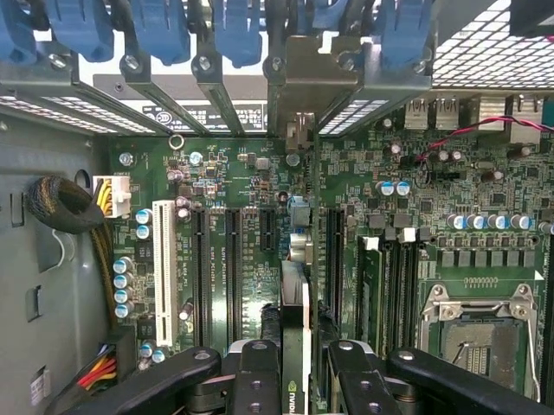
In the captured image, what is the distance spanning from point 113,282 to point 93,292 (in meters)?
0.014

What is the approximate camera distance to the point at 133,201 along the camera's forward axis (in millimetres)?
206

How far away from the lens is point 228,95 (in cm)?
11.6

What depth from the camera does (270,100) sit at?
0.119m

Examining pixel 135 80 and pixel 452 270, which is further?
pixel 452 270

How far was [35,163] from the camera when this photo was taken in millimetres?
150

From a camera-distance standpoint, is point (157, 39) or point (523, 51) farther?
point (523, 51)

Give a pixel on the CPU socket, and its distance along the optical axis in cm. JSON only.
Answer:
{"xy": [476, 324], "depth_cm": 21.7}

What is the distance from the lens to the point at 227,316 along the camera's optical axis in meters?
0.213

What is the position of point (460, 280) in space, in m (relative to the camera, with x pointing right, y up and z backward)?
(0.117, -0.044, -0.215)

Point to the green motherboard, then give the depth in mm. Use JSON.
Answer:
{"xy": [225, 182], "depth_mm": 207}

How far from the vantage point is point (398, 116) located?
197mm

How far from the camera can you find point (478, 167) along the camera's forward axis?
0.686 ft

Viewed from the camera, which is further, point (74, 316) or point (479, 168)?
point (479, 168)

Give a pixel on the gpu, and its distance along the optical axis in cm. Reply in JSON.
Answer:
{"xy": [294, 324], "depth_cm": 12.7}

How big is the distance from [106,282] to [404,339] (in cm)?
18.9

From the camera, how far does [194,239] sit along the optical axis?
20.7cm

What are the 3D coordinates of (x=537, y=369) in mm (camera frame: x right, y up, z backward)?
(171, -104, -221)

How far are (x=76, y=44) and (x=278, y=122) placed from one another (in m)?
0.091

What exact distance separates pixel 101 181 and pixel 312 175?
117 millimetres
